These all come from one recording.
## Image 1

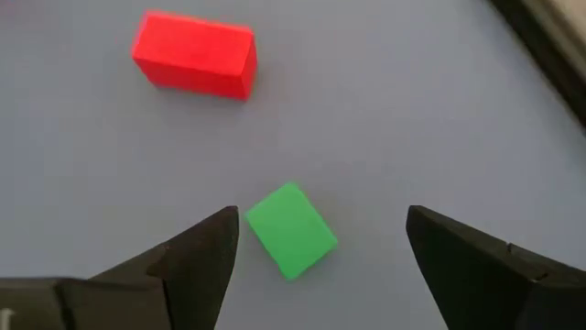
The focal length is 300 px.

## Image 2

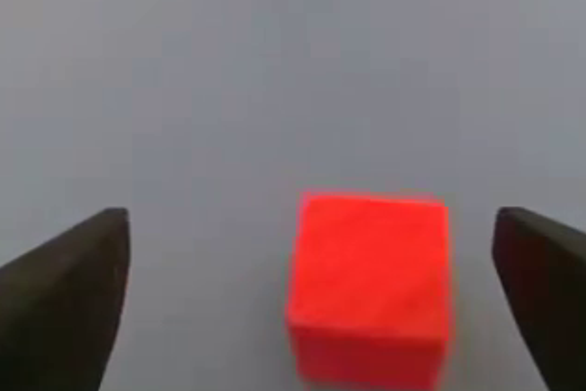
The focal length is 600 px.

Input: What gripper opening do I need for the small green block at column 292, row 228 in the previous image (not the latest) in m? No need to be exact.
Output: Roughly 0.03m.
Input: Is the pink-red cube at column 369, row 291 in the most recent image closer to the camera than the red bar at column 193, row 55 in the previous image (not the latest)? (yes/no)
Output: Yes.
